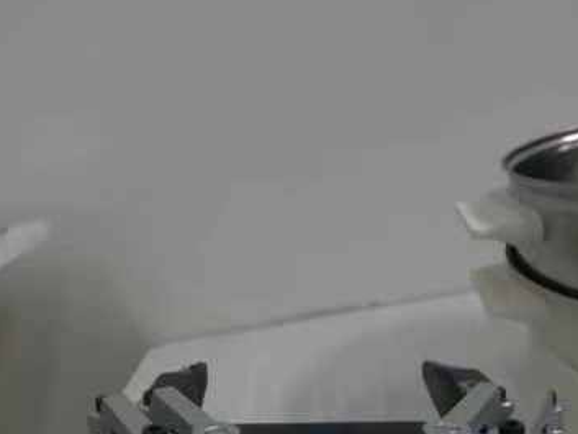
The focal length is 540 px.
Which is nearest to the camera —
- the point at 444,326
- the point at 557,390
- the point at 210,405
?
the point at 557,390

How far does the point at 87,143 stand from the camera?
688 mm

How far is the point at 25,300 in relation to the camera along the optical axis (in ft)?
2.437

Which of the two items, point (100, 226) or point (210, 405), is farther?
point (100, 226)

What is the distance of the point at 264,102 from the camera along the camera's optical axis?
670 mm

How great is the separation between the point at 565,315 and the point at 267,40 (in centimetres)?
46.1

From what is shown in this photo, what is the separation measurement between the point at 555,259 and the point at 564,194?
4.8cm

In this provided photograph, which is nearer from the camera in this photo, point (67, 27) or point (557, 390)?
point (557, 390)

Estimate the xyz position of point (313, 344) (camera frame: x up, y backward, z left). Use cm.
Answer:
(-15.8, -65.8, -3.0)

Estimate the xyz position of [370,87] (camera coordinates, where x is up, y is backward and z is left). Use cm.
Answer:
(15.6, -66.1, -9.9)

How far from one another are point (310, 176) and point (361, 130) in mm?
85

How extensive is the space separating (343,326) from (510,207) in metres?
0.357

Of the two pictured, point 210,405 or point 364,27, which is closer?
point 210,405

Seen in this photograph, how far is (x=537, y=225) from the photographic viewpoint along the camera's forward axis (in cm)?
34.9

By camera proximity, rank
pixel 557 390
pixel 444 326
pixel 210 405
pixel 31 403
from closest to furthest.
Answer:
pixel 557 390 < pixel 210 405 < pixel 444 326 < pixel 31 403

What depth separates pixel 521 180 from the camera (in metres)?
0.359

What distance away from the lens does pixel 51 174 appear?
0.699 metres

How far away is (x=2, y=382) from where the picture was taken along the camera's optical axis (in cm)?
77.6

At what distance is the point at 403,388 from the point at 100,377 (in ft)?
1.517

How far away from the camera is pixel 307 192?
2.285 ft

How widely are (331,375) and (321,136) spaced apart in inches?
11.41

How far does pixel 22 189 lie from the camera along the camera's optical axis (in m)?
0.704

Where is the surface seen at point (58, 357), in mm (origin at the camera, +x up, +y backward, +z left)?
(-203, -764, 333)
